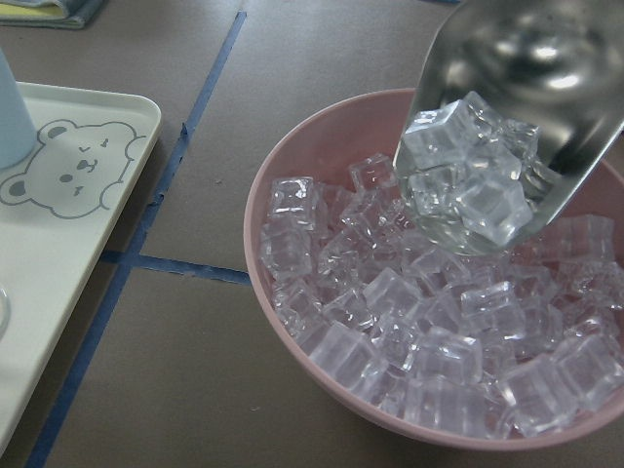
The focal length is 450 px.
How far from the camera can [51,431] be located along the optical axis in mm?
250

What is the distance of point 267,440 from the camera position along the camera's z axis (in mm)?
251

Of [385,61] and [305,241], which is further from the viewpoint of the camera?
[385,61]

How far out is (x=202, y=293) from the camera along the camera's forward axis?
0.300m

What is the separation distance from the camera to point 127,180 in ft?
1.099

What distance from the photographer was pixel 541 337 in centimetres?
23.0

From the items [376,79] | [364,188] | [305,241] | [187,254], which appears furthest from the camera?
[376,79]

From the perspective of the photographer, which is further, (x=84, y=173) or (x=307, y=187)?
(x=84, y=173)

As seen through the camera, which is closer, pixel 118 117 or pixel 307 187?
pixel 307 187

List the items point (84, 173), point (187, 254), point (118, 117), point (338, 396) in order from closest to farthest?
point (338, 396) < point (187, 254) < point (84, 173) < point (118, 117)

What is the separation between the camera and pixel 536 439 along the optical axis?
0.169 metres

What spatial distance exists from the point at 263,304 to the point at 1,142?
279 millimetres

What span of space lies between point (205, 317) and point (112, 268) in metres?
0.076

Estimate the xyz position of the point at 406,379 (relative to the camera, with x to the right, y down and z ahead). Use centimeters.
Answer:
(4.1, 6.3, 20.0)

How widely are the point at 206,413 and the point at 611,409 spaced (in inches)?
7.79

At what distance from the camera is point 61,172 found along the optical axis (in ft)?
1.165

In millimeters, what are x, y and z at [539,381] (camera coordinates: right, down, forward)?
(98, 62, 194)

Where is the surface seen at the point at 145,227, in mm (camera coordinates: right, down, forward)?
(-121, -7, 329)

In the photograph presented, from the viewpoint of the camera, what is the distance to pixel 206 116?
0.398 meters

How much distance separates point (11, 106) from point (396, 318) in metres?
0.323

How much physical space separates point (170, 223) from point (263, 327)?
108mm

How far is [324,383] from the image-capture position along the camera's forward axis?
17.9cm

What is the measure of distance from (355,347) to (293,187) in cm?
9.2
